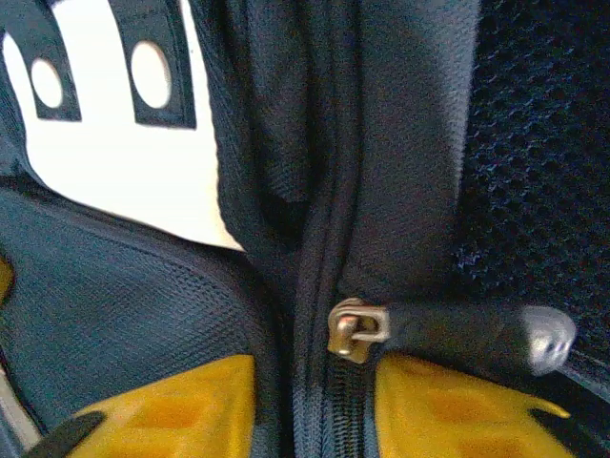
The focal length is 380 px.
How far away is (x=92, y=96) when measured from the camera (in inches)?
4.44

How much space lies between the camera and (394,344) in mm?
77

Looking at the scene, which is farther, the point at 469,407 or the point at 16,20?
the point at 16,20

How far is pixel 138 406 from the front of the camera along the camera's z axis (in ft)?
0.22

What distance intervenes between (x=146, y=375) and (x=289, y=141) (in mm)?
90

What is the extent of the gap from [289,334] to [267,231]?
0.087 feet

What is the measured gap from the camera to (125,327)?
12.3 cm

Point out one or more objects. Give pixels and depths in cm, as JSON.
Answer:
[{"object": "slider", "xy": [357, 331], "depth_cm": 7.9}]

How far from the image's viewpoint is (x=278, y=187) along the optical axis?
0.08 meters

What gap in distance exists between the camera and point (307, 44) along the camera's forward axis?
7.4 centimetres

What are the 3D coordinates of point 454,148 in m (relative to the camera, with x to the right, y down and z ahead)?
(0.028, -0.016, 0.070)

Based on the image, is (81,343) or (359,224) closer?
(359,224)

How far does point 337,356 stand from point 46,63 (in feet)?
0.42

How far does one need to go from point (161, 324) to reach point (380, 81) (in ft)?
0.29

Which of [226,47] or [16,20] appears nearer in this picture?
[226,47]

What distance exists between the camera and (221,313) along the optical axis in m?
0.10

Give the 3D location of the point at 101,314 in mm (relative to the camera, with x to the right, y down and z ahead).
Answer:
(-71, 28, 131)

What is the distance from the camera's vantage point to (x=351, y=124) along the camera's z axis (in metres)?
0.08
